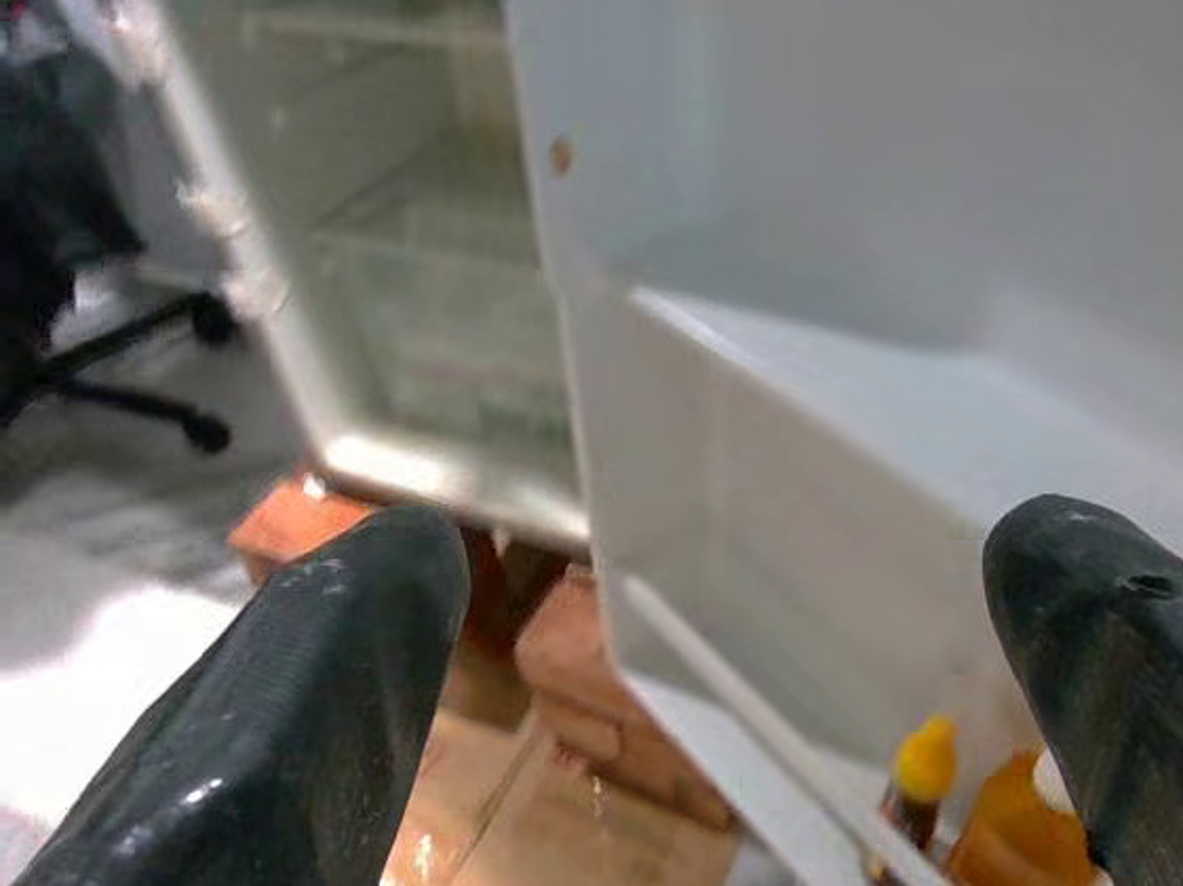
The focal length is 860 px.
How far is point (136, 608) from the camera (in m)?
1.069
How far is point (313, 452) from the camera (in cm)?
87.6
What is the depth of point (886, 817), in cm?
45.8
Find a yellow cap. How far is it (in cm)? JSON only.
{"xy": [924, 760], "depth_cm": 43.6}
